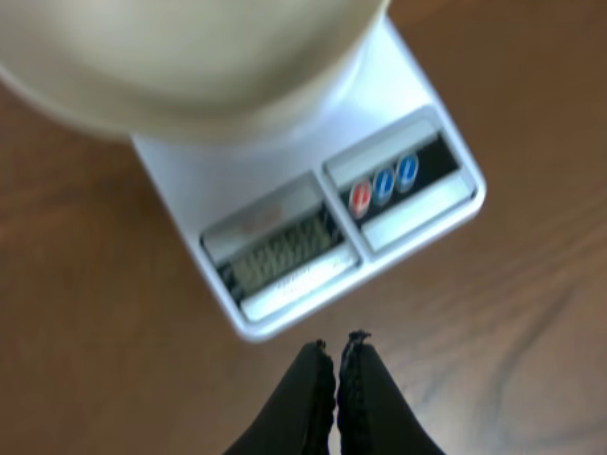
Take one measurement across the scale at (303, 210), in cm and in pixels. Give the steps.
Physical span ≈ 15.1 cm
Edges: (187, 244), (444, 109)
Span in the image = sqrt((444 - 187)^2 + (244 - 109)^2) = 290 px
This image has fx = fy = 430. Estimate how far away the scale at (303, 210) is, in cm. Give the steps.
Distance from the camera = focal length * physical span / span in the image = 430 * 15.1 / 290 = 22.4 cm
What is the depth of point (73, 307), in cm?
23.3
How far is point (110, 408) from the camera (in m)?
0.227
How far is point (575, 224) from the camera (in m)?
0.242
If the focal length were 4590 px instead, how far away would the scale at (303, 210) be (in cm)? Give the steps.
Distance from the camera = focal length * physical span / span in the image = 4590 * 15.1 / 290 = 239.0 cm
